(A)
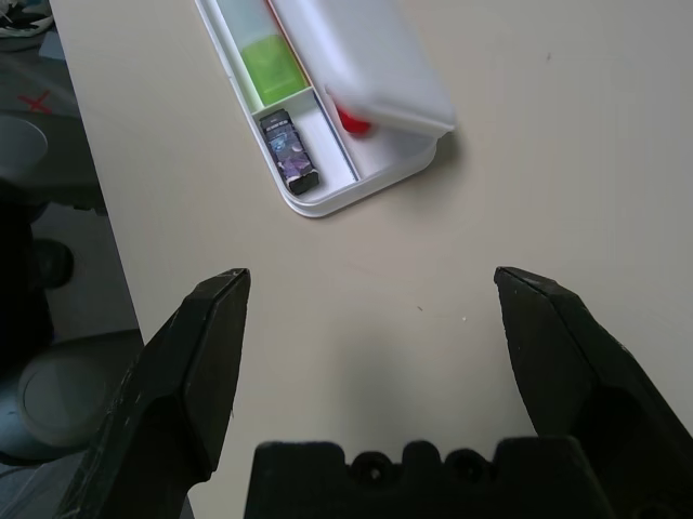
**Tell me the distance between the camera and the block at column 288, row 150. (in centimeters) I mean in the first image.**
approximately 21.5 cm

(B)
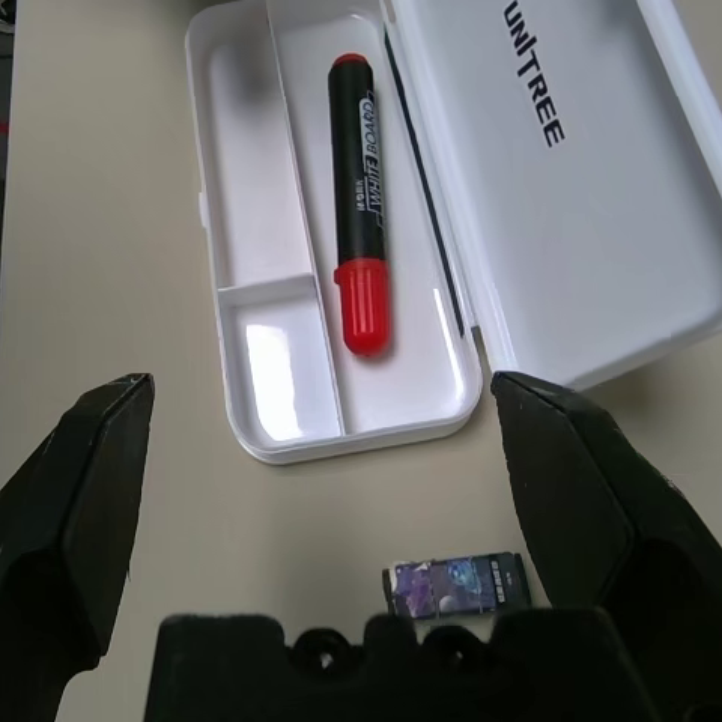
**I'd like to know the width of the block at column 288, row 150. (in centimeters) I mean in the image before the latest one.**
approximately 1.6 cm

